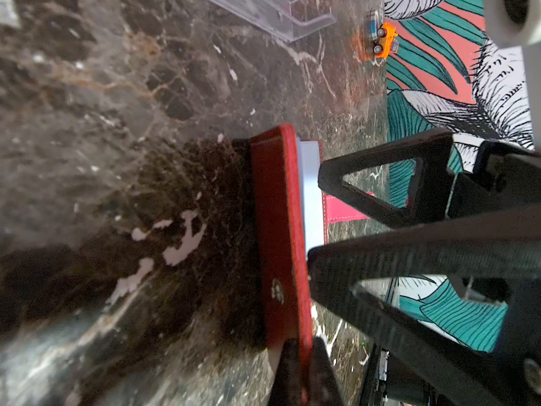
Operator: How far does the hand need to go straight ahead to be even with the small orange toy car near <387, 34>? (in cm) Tell me briefly.
Robot: 42.3 centimeters forward.
Operator: What lateral offset separates the small orange toy car near <387, 34> from the gripper's fingertips? (in cm) Tell me briefly.
Robot: I'd say 12.2 centimeters to the right.
Operator: Find the gripper-frame vertical offset from the pointing axis to the small orange toy car near <387, 34>. (in cm) Tell me briefly.
Robot: Looks like 7.5 centimeters up.
